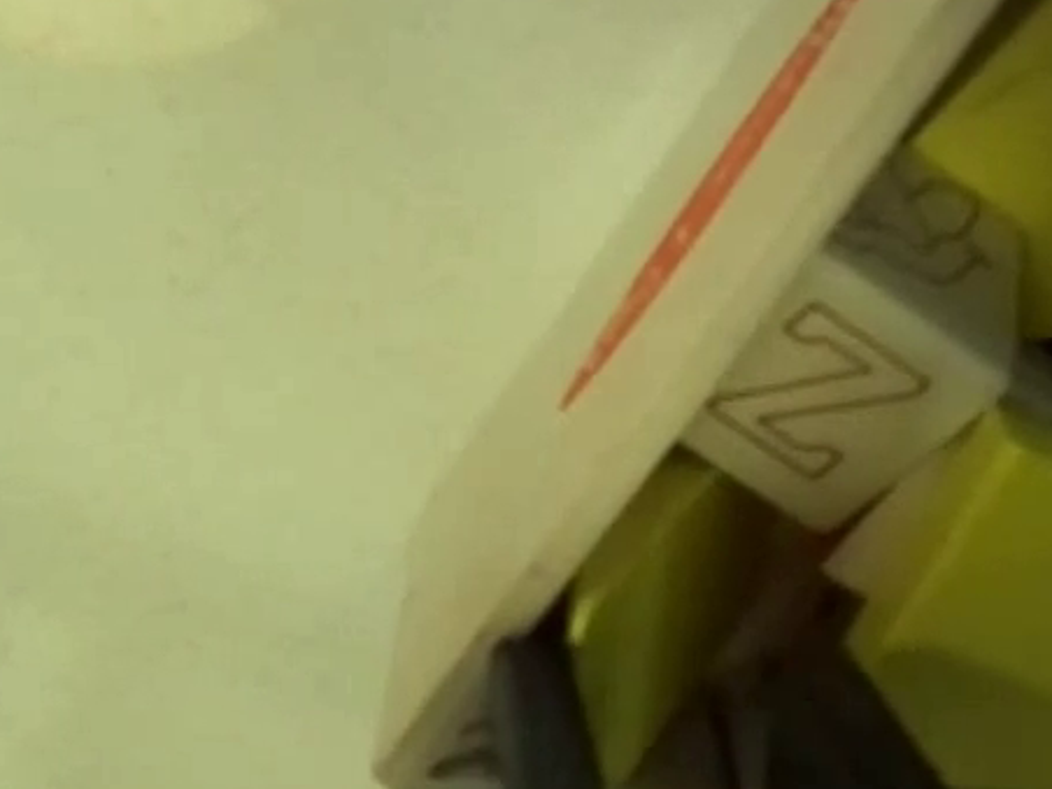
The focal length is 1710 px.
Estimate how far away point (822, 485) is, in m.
0.18
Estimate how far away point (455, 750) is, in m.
0.18
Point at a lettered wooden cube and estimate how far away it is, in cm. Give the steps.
Pixel: (873, 366)
Opposite edges: (778, 503), (988, 210)
Size in the image = √((988 - 778)² + (503 - 210)²) = 360 px
Actual size ≈ 3.7 cm
Depth = focal length · actual size / size in the image = 1710 · 3.7 / 360 = 17.6 cm
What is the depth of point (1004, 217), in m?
0.18
